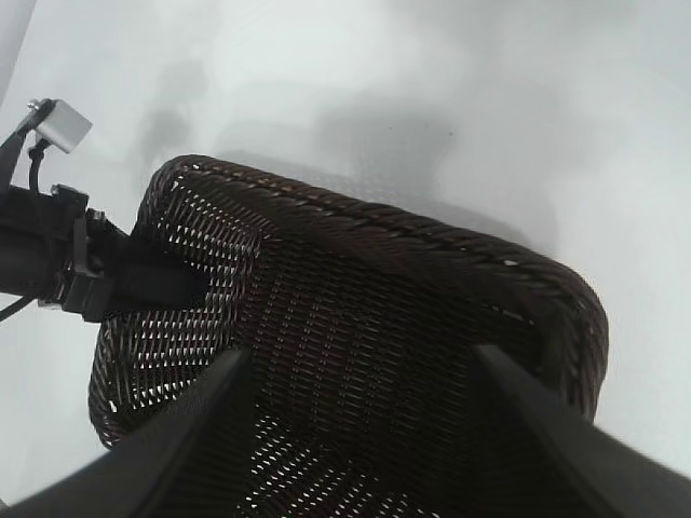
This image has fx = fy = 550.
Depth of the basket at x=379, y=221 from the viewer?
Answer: 0.269 metres
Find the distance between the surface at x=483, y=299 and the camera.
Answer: 0.320 metres
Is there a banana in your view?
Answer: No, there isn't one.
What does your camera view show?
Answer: A dark brown woven basket sits on a pale surface, with a black mechanical device at its left edge and two blurry dark gripper fingers in the foreground.
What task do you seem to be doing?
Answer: You seem to be reaching toward or into a woven basket, though the exact goal isn't clear.
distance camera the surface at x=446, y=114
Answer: 0.367 metres
